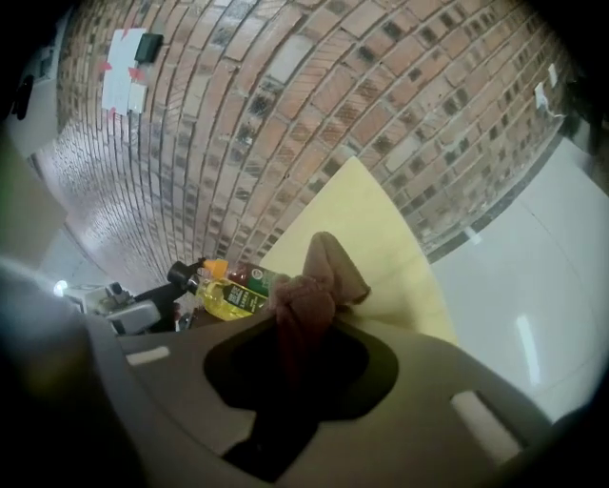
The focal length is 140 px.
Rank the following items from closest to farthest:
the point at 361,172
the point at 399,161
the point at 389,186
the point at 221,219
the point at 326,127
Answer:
1. the point at 361,172
2. the point at 326,127
3. the point at 399,161
4. the point at 389,186
5. the point at 221,219

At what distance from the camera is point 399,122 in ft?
0.856

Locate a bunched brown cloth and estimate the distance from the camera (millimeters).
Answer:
(312,291), 88 millimeters

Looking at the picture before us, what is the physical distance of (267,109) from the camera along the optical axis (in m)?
0.267

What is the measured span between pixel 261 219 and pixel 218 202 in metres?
0.171

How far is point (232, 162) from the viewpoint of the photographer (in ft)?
1.198

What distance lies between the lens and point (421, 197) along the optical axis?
0.402 meters

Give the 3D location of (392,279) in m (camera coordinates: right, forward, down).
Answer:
(0.085, 0.124, 0.040)

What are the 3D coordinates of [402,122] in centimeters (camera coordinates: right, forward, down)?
(24.3, 25.9, -29.0)

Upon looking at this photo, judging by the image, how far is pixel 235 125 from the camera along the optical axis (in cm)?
29.1

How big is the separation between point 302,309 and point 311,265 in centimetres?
3.2

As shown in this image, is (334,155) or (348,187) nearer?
(348,187)

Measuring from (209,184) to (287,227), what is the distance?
31.5 centimetres

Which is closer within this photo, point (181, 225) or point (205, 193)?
point (205, 193)

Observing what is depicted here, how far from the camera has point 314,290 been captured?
0.291 ft

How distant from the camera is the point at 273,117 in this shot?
28.2cm

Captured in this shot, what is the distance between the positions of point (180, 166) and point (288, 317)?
57.1 centimetres

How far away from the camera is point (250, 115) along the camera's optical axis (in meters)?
0.276
